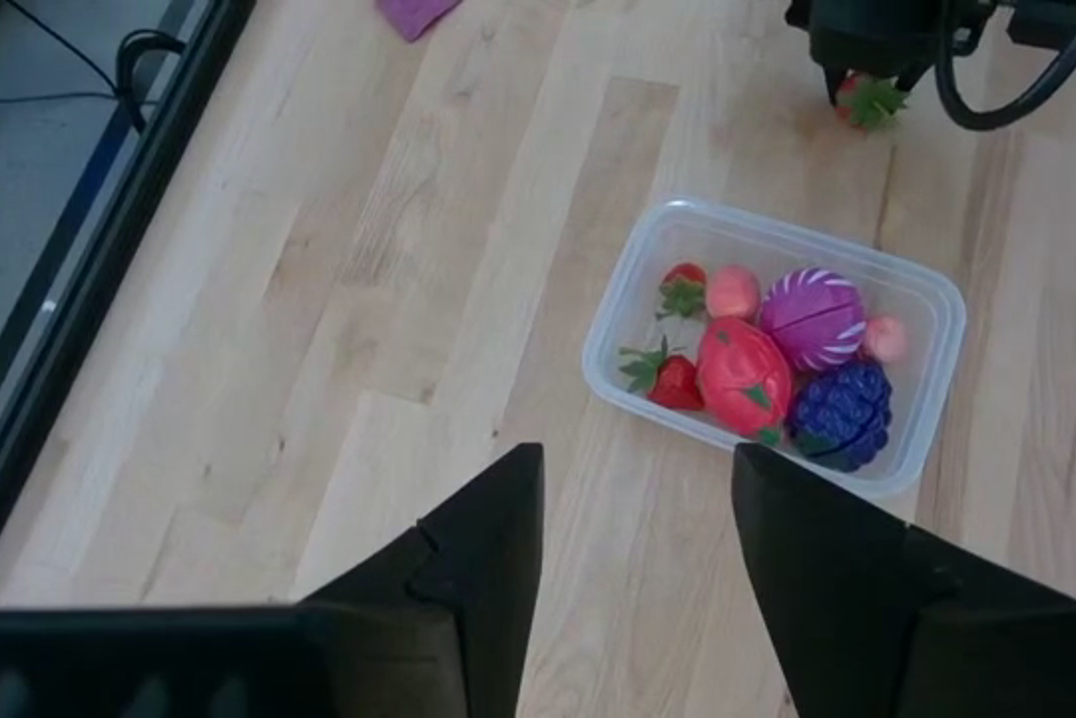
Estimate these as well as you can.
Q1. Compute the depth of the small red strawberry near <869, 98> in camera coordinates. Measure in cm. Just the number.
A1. 38.6

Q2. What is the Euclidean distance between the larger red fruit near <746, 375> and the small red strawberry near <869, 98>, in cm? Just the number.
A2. 20.0

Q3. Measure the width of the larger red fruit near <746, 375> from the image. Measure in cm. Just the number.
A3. 4.7

